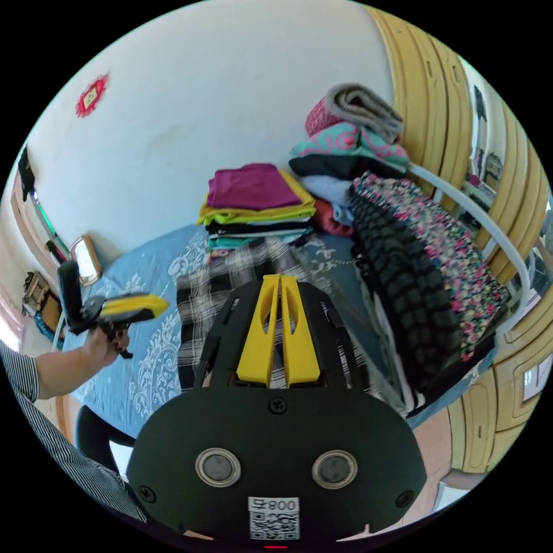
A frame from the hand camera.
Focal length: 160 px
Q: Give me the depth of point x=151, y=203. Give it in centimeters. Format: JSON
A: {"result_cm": 62.6}
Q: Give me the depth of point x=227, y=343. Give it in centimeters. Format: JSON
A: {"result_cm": 7.1}
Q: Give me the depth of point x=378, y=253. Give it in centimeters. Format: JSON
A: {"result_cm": 24.5}
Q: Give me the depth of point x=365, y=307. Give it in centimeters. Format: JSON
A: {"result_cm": 36.8}
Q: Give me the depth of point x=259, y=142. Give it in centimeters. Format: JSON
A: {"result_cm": 54.8}
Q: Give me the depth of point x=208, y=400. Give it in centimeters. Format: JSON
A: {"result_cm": 4.4}
